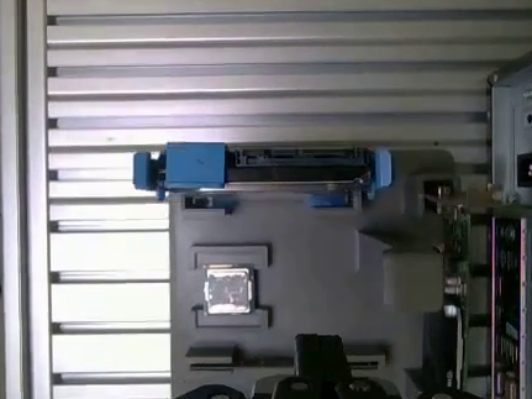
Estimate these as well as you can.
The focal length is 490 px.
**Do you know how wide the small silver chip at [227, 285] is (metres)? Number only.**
0.036

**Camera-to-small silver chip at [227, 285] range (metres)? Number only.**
0.355

